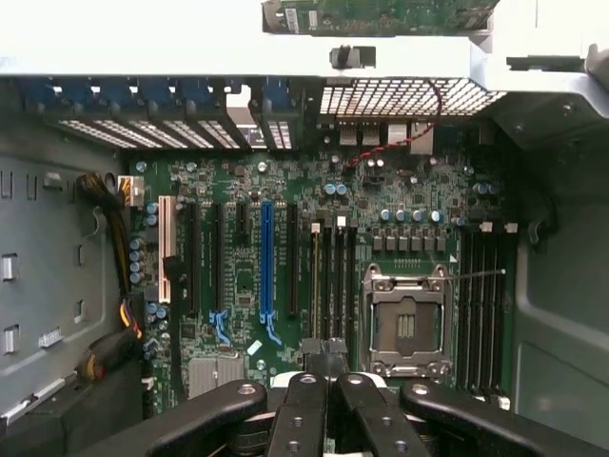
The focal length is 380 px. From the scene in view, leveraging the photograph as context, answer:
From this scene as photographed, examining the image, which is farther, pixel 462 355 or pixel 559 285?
pixel 462 355

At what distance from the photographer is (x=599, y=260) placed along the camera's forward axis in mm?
234

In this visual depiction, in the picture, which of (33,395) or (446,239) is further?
(446,239)

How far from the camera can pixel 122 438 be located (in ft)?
0.254

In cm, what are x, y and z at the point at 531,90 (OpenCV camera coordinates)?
(11.0, -6.8, 17.8)

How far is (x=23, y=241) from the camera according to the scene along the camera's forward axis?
0.206 m

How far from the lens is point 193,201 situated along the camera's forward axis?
0.315 meters

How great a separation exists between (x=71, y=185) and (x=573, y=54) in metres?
0.298

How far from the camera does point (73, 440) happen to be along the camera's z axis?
210 mm

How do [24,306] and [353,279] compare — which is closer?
[24,306]

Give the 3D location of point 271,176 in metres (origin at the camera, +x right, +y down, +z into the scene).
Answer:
(-0.027, -0.047, 0.315)

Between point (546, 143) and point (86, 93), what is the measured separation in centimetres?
27.5

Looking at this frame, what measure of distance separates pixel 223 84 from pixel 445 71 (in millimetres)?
112

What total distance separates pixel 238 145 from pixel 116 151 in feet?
0.336

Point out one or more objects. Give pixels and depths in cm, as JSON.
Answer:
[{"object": "motherboard", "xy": [314, 275], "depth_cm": 31.6}]

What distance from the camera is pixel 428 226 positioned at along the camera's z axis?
31.6 cm

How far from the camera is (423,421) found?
0.095 m

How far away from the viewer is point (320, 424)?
0.271 feet
